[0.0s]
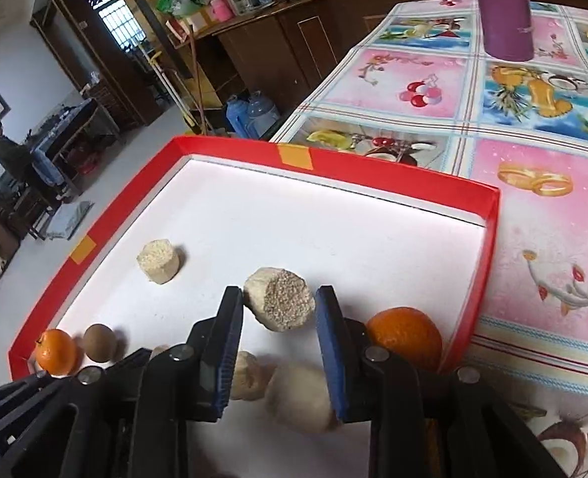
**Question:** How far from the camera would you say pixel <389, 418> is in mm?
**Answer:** 58

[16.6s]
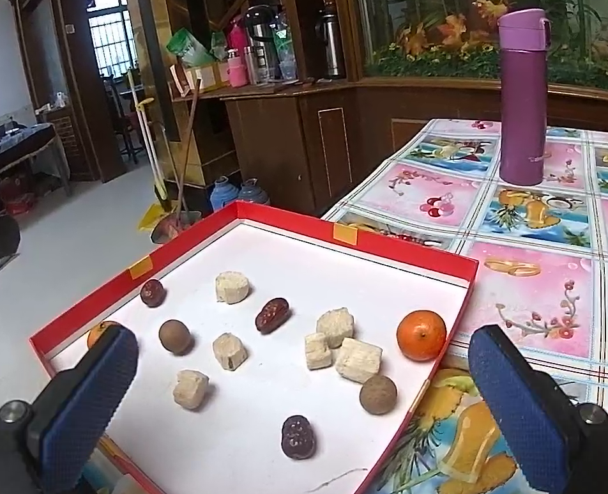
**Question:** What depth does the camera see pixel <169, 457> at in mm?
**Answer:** 194

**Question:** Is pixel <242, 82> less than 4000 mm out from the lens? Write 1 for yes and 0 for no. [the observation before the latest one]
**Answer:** 1

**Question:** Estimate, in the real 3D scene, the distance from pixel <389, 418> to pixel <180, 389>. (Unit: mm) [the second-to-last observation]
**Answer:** 52

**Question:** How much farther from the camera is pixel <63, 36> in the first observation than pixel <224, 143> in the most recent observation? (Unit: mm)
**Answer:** 499

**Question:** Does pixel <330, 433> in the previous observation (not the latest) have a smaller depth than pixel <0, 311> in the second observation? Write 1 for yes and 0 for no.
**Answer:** 1

